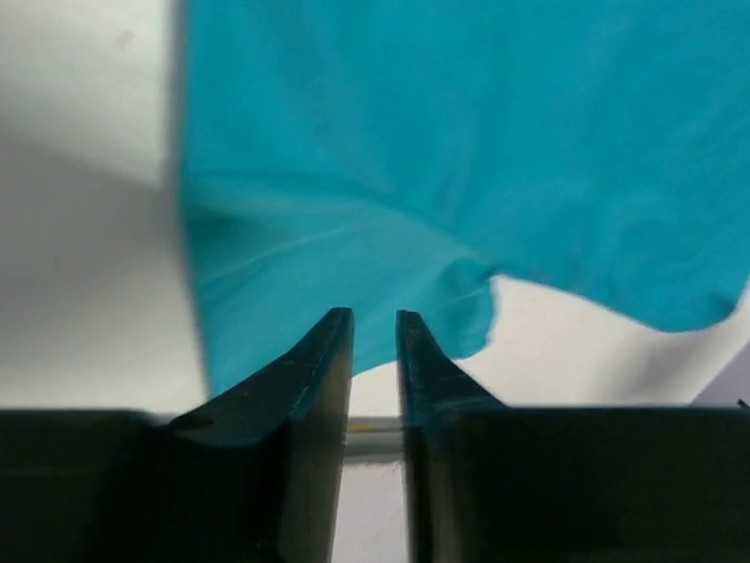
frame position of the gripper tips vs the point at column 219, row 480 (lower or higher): higher
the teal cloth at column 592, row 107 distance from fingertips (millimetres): 164
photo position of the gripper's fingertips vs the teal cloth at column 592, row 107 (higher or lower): lower
